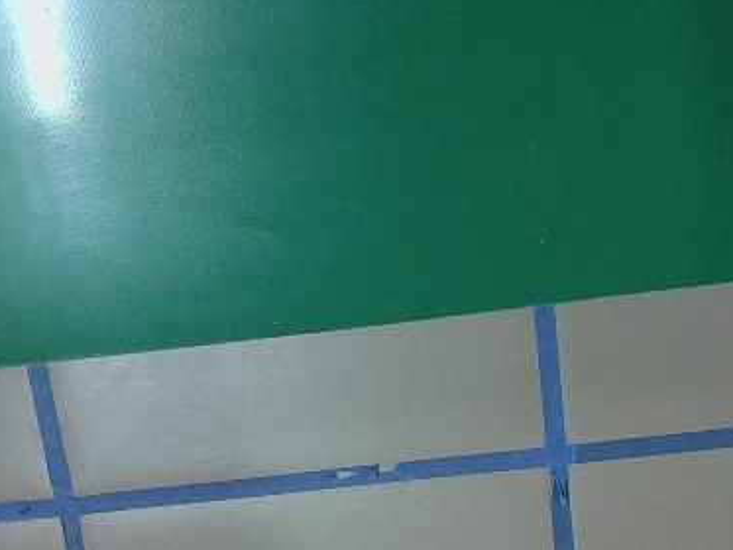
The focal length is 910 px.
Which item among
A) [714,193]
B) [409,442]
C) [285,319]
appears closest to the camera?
[714,193]

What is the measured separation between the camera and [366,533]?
0.461 meters

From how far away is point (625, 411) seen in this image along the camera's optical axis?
43.3 centimetres

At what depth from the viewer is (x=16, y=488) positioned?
0.478 metres

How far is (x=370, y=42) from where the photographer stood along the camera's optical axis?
0.346 metres

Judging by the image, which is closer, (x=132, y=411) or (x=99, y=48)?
(x=99, y=48)

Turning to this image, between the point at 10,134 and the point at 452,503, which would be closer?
the point at 10,134

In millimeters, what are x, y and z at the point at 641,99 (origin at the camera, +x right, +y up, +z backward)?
(104, 67, -338)

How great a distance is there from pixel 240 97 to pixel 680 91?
0.167 meters

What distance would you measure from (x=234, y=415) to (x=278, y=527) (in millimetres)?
62

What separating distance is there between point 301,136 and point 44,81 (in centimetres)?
10.0

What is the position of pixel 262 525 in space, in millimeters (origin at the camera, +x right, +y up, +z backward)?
(-52, -126, -467)

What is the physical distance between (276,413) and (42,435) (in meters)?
0.116

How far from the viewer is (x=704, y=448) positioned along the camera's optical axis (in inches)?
17.00

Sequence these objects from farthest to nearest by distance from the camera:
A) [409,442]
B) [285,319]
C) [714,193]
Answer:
[409,442]
[285,319]
[714,193]

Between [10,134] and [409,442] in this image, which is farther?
[409,442]

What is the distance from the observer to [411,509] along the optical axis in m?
0.456

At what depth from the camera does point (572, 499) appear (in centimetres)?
44.5

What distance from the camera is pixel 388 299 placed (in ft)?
1.185

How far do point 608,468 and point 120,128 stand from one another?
272 millimetres

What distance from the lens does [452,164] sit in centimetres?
35.0

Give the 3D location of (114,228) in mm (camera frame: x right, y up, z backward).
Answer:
(-97, 18, -370)

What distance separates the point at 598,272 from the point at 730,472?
0.511 ft
